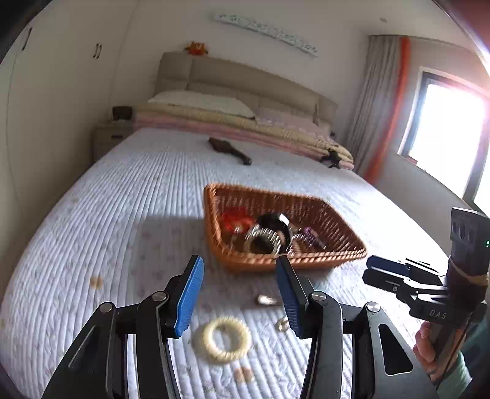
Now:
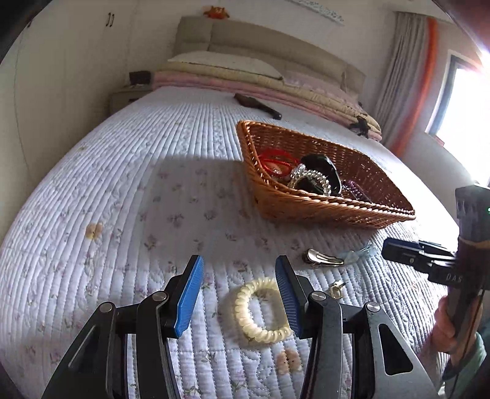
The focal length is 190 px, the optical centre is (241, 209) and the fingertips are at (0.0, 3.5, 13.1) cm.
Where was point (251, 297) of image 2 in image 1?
[214, 330]
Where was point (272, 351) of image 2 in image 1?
[230, 366]
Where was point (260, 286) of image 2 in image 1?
[221, 322]
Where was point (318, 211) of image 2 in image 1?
[265, 266]
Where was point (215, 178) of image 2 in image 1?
[187, 237]
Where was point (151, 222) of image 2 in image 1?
[140, 276]
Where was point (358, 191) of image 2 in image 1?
[312, 237]
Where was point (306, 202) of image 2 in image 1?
[252, 264]
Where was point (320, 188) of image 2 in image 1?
[271, 244]
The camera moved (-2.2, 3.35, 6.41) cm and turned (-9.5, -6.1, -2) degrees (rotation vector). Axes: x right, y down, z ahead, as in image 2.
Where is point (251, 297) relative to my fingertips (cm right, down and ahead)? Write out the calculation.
Match in image 1: (214, 330)
Lens distortion: too large to triangulate
Estimated depth ≈ 14.2 cm
Right of the camera ≈ 0.8 cm
Down from the camera ≈ 7.1 cm
Offset = (right, down, depth) − fingertips = (0.8, 7.1, 14.2) − (0.0, 3.5, 13.1) = (0.8, 3.6, 1.1) cm
If I closed now, would that point be between the fingertips? no
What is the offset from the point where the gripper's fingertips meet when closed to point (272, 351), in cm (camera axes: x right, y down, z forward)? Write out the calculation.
Match in image 1: (230, 366)
Lens distortion: too large to triangulate
Estimated depth ≈ 11.1 cm
Right of the camera ≈ 2.3 cm
Down from the camera ≈ 10.5 cm
Offset = (right, down, depth) − fingertips = (2.3, 10.5, 11.1) − (0.0, 3.5, 13.1) = (2.3, 7.0, -2.0) cm
If I closed now, would that point be between the fingertips? no
